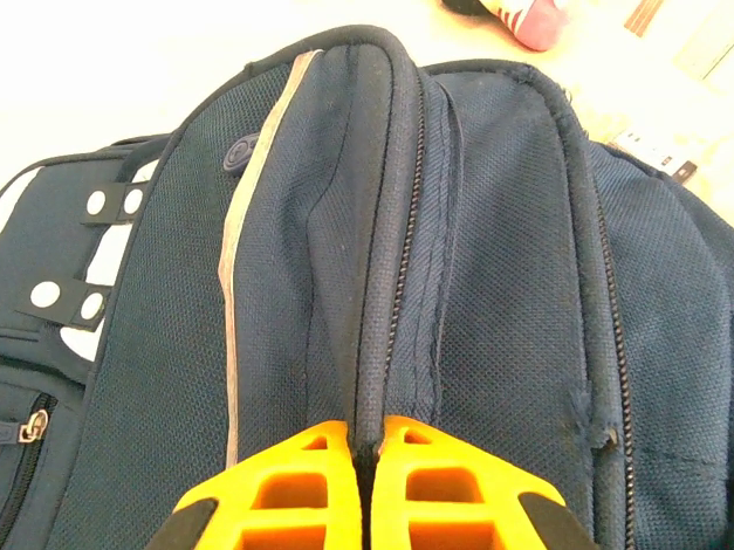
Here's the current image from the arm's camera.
distance from camera to the point at <432, 385>? (in mm)
The point at <432, 385> sits 109 mm from the camera.
What depth would a depth sensor at the camera report for the point at <167, 462>? (in mm)
The point at <167, 462> is at a depth of 138 mm.
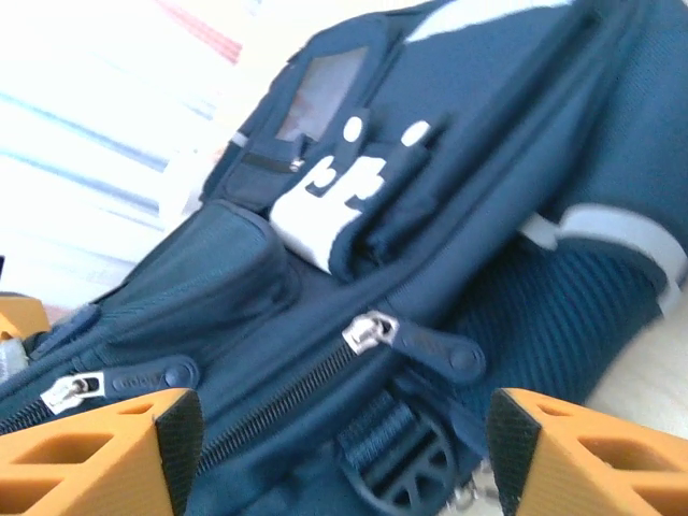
distance from camera to the point at <259, 332>? (in mm)
The point at <259, 332> sits 168 mm from the camera.
What depth would a depth sensor at the camera report for the point at <345, 240>? (in mm)
The point at <345, 240> is at a depth of 183 mm.
